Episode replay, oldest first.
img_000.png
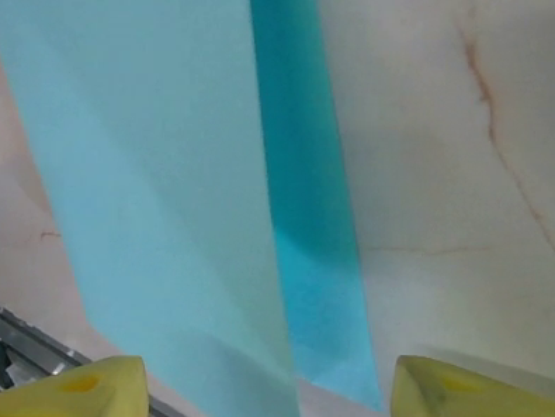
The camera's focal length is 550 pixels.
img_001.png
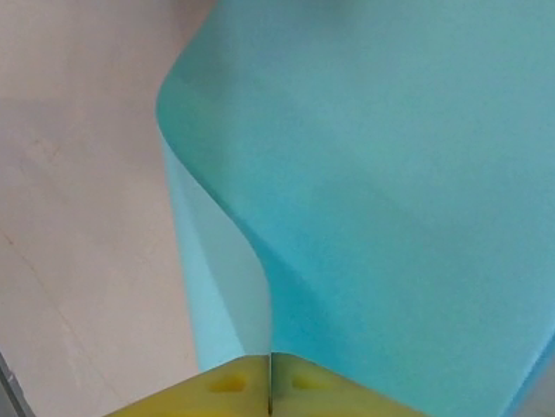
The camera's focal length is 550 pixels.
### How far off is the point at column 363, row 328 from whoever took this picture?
11.3 centimeters

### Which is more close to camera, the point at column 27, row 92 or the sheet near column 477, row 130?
the sheet near column 477, row 130

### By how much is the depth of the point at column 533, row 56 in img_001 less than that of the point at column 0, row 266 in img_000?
16.8 centimeters

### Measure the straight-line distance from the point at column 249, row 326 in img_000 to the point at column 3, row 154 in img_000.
11.2 centimeters

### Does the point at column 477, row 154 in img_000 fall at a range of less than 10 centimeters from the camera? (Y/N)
Y

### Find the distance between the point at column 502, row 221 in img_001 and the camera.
9.2 centimeters

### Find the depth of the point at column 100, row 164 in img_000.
13.9 centimeters

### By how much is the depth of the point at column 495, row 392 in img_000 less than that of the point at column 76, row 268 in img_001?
11.7 centimeters

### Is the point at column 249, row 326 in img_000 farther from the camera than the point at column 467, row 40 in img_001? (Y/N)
Y

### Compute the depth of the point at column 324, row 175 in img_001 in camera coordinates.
11.6 centimeters

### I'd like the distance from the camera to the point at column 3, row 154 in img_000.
18.3 centimeters

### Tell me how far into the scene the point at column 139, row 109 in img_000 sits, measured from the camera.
11.6 centimeters

